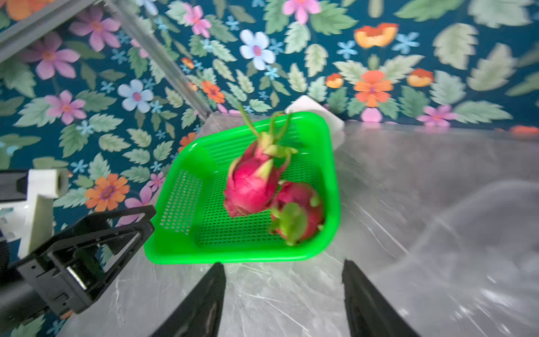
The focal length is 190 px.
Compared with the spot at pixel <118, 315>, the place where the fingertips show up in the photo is higher.
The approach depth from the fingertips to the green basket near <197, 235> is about 263 millimetres.
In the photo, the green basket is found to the left of the gripper.
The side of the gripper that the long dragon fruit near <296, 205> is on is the right.
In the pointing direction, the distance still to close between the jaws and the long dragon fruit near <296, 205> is 142 millimetres.
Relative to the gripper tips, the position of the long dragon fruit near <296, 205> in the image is higher.
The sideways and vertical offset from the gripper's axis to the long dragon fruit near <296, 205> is 23 millimetres right and 72 millimetres down.
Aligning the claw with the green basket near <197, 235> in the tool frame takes 193 millimetres left and 251 millimetres down.
